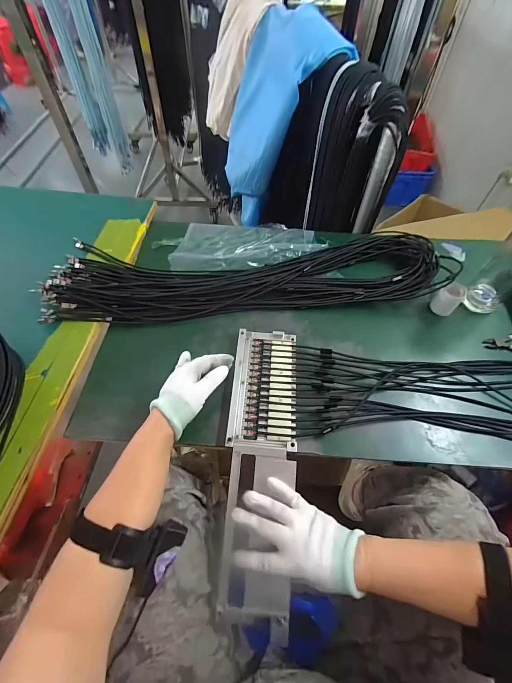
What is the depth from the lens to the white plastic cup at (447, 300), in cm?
57.4
